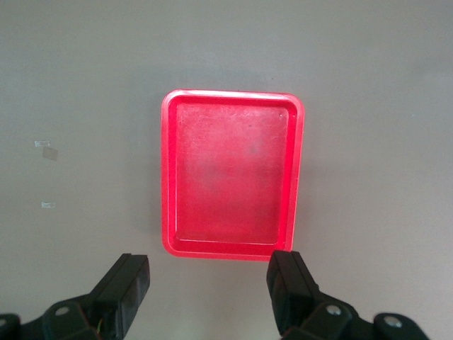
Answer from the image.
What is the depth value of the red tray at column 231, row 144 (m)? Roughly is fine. Somewhere near 0.55 m.
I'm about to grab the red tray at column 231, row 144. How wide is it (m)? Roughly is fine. About 0.27 m.
